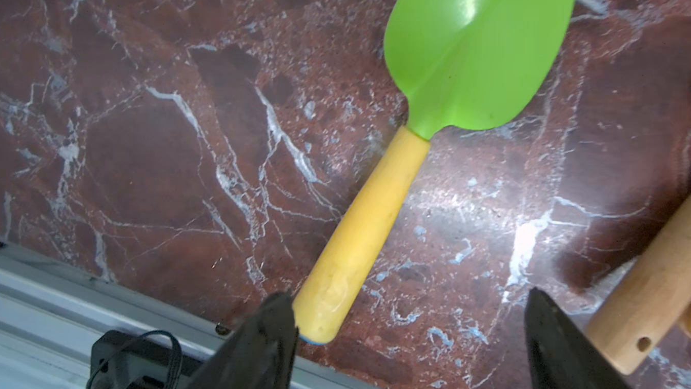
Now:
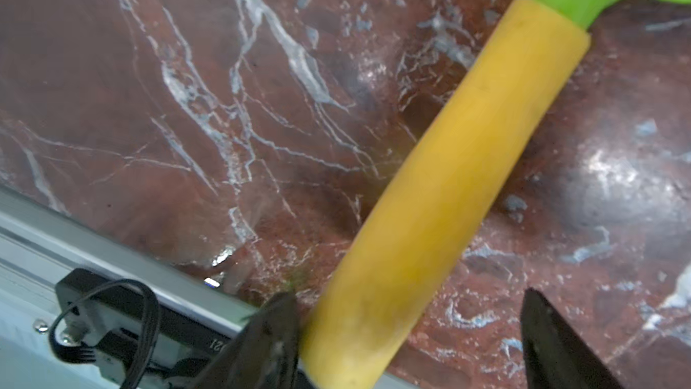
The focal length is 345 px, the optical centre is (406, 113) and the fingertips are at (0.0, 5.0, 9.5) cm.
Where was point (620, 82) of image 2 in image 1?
[455, 161]
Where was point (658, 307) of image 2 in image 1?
[505, 285]
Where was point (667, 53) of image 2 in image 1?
[471, 147]
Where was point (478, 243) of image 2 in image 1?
[404, 259]
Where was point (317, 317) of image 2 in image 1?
[300, 290]
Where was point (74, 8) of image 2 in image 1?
[166, 137]
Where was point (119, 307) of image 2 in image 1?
[146, 355]
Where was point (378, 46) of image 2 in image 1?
[342, 150]
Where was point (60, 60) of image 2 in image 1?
[146, 167]
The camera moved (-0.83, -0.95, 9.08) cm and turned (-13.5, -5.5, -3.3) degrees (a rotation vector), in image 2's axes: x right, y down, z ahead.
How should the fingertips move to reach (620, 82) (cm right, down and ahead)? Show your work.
In image 1: (455, 161)
Lens distortion: small
Without the rotation = (455, 161) rotated by (13.5, 5.5, 3.3) degrees = (489, 83)
Shift in x = 489 - 620 = -131 px
Pixels from centre = 489 - 406 = 83 px
Depth = (focal length · move right - pixels from centre · move ahead) / shift = (345 · (-0.83) - 83 · 9.08) / (-131) = (-286.35 - 753.64) / (-131) = -1039.99 / (-131) = 7.9 cm
Right of the camera = (x - centre x) · depth / focal length = (620 - 406) · 7.9 / 345 = 4.9 cm
Down from the camera = (y - centre y) · depth / focal length = (82 - 113) · 7.9 / 345 = -0.7 cm
Offset = (right, down, depth) - fingertips = (4.9, -0.7, 7.9) - (0.0, 5.0, 9.5) = (4.9, -5.7, -1.6) cm
Is that point where the fingertips would close? no
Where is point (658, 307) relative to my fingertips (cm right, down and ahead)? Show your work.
In image 1: (505, 285)
Lens distortion: small
Without the rotation = (505, 285) rotated by (13.5, 5.5, 3.3) degrees = (524, 202)
Shift in x = 524 - 658 = -134 px
Pixels from centre = 524 - 406 = 118 px
Depth = (focal length · move right - pixels from centre · move ahead) / shift = (345 · (-0.83) - 118 · 9.08) / (-134) = (-286.35 - 1071.44) / (-134) = -1357.79 / (-134) = 10.1 cm
Right of the camera ≈ 7.4 cm
Down from the camera ≈ 5.3 cm
Offset = (right, down, depth) - fingertips = (7.4, 5.3, 10.1) - (0.0, 5.0, 9.5) = (7.4, 0.3, 0.6) cm
Is that point where the fingertips would close? no
